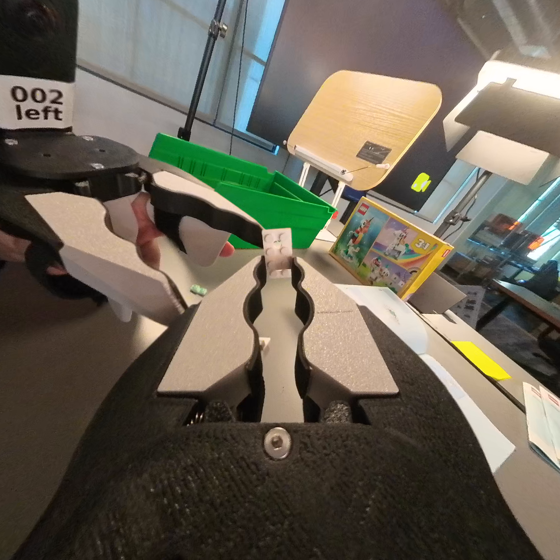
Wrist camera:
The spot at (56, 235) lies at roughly 0.3 feet from the camera.
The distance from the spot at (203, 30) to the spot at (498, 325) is 16.6 feet.
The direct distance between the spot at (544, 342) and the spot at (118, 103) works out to 14.2 feet.
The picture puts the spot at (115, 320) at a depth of 0.7 feet.
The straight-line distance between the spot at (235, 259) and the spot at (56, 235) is 0.9 feet.
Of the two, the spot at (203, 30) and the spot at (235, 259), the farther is the spot at (203, 30).
